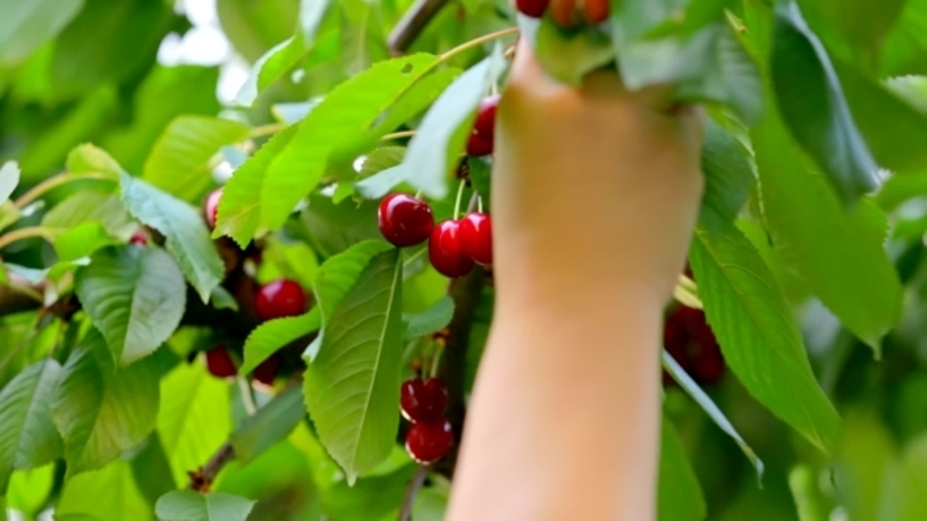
Of the red cherry at (406, 220) and the surface at (462, 25), the camera is closer to the red cherry at (406, 220).
Of the green leaf at (827, 237) and the surface at (673, 40), the camera is closer to the surface at (673, 40).
Of the surface at (194, 261) and the surface at (857, 259), the camera is closer to the surface at (857, 259).
As the crow flies, the green leaf at (827, 237) to the surface at (462, 25) is 36.7 centimeters.
The distance from the surface at (673, 40) to the red cherry at (406, 220) is 17.7 centimeters.
